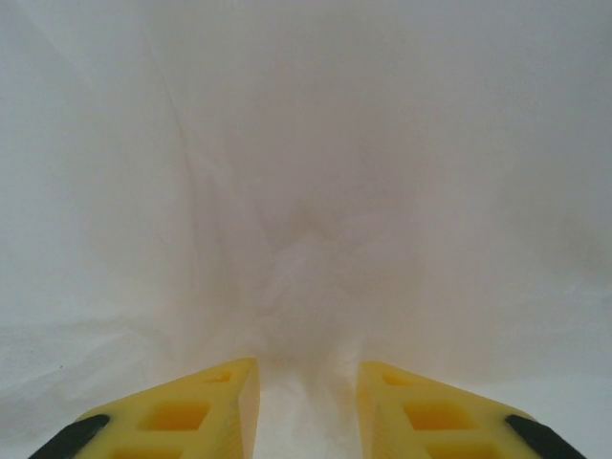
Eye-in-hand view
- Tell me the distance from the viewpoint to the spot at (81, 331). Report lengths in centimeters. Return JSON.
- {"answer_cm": 9.6}
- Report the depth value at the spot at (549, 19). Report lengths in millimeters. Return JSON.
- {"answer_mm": 78}
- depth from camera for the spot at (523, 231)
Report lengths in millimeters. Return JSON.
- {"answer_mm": 86}
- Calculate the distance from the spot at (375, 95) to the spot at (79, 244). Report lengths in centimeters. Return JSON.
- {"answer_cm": 7.9}
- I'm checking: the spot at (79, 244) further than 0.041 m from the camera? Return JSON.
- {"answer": true}
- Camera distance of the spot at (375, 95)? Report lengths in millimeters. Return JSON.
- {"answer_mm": 82}
